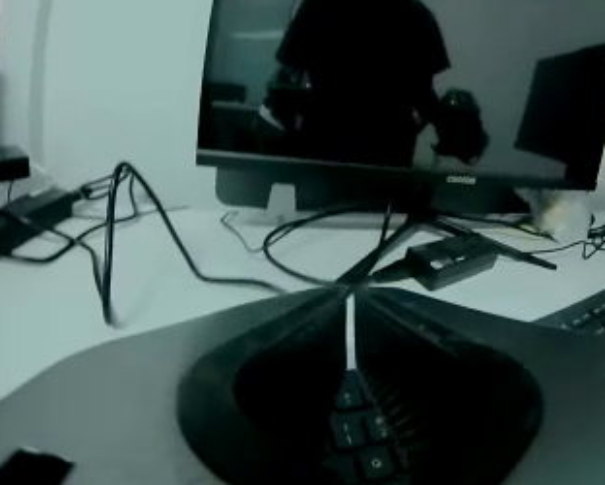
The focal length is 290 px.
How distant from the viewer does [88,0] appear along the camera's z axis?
12.94 inches

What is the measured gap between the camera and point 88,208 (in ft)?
1.189

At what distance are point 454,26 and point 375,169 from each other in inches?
7.44

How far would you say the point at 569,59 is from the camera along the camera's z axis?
25.0cm

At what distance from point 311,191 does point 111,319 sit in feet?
0.938

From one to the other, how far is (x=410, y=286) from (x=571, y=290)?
0.224 m

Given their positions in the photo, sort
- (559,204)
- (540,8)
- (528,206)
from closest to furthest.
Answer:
(540,8), (559,204), (528,206)

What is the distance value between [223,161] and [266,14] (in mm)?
152

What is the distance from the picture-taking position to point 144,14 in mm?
355

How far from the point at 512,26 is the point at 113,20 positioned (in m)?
0.606

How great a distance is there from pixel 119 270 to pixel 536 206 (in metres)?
0.625

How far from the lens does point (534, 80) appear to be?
264 mm

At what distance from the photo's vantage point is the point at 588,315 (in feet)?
0.729

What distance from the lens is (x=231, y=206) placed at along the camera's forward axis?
1.370 ft

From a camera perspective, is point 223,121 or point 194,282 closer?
point 223,121

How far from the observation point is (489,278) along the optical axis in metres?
0.328

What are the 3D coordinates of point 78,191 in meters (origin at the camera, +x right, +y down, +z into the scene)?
(-0.312, -0.051, 0.363)

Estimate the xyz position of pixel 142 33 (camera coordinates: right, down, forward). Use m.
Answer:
(-0.277, -0.315, 0.371)

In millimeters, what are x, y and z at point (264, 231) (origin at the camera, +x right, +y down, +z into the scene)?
(-50, -13, 394)

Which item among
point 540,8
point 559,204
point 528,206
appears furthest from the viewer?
point 528,206

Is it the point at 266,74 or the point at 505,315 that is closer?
the point at 266,74

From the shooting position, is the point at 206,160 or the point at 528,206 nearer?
the point at 206,160

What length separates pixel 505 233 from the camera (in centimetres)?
43.2
